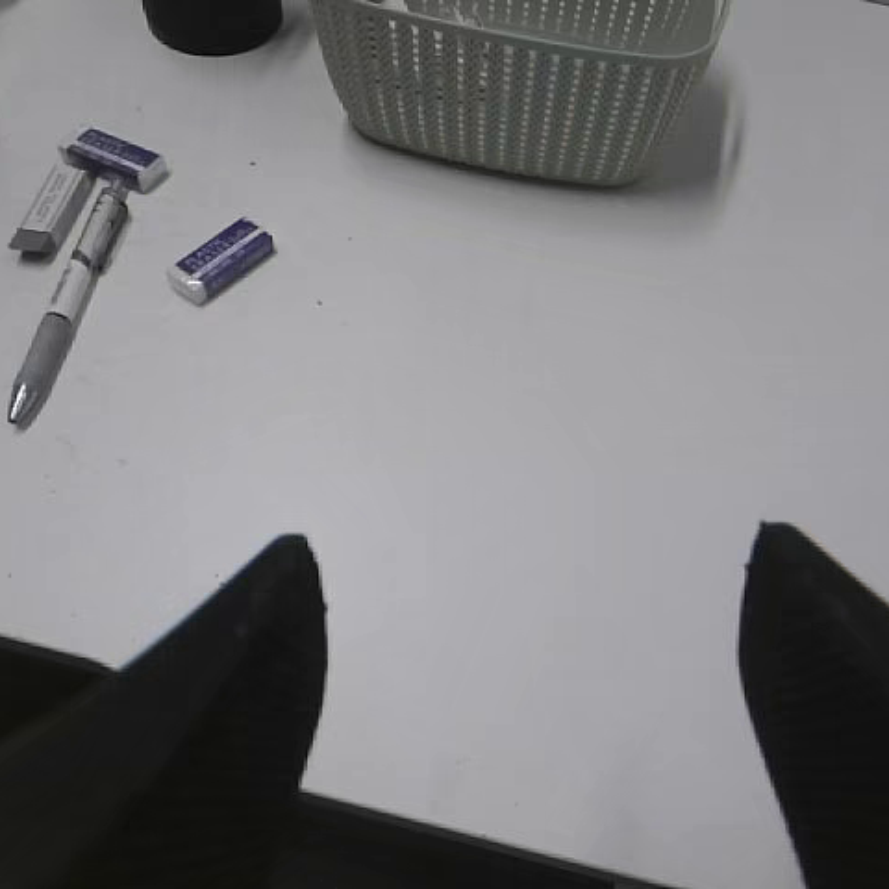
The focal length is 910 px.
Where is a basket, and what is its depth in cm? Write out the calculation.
Pixel: (528, 84)
Endpoints: (338, 93), (688, 93)
Size in pixels = 688 − 338 = 350 px
Physical size ≈ 18.0 cm
Depth = focal length × physical size ÷ size in pixels = 910 × 18.0 ÷ 350 = 46.8 cm
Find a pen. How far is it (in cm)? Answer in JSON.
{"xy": [63, 315], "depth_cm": 40.5}
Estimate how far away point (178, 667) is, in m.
0.084
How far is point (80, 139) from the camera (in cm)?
46.3
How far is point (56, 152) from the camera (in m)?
0.473
